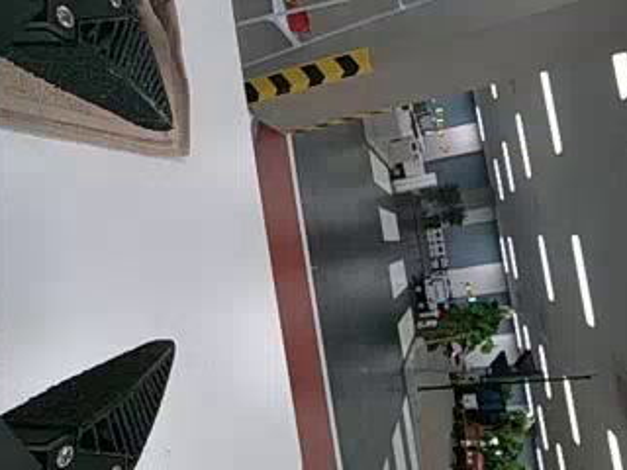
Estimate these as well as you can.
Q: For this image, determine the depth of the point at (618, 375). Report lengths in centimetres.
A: around 477.4 cm
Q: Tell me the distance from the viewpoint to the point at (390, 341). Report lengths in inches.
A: around 227.1 in
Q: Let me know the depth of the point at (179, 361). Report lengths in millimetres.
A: around 392 mm
